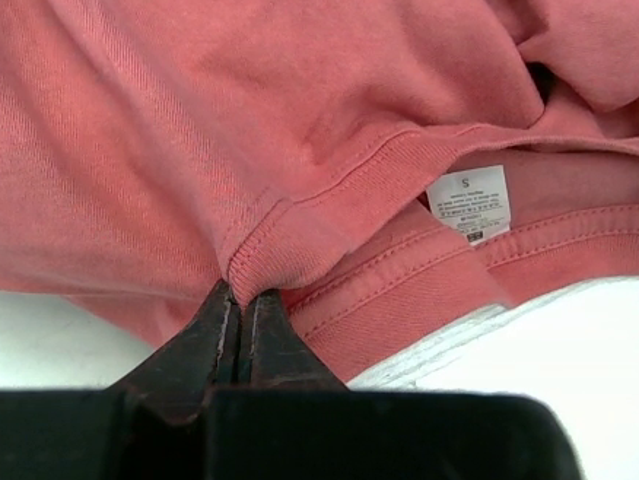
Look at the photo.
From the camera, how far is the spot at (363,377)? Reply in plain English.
Looks like 20.8 centimetres.
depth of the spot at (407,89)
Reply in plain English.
I'd say 18.2 centimetres.
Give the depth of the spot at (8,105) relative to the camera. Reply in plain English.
The spot at (8,105) sits about 14.8 centimetres away.
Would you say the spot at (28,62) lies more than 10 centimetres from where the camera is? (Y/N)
Y.
